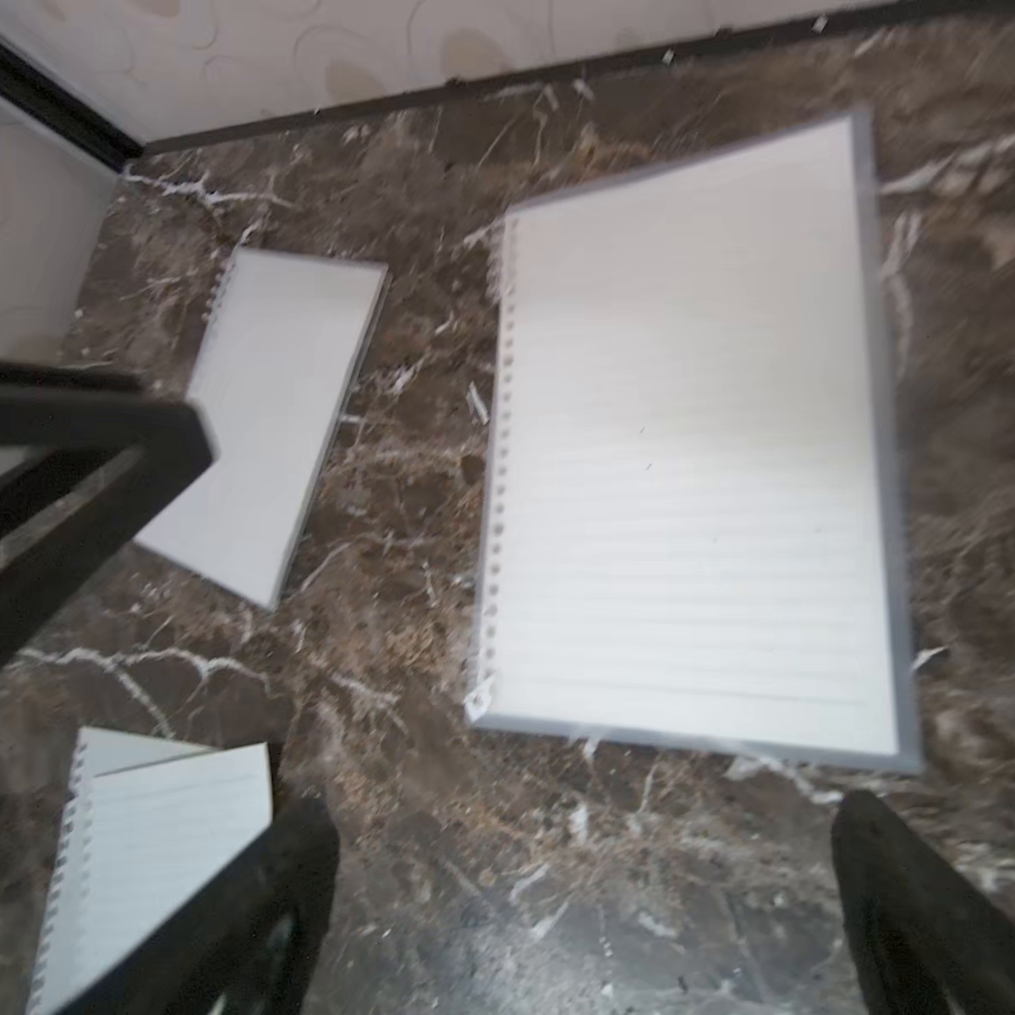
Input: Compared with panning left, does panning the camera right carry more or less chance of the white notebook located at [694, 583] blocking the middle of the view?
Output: more
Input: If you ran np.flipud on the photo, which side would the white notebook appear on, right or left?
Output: right
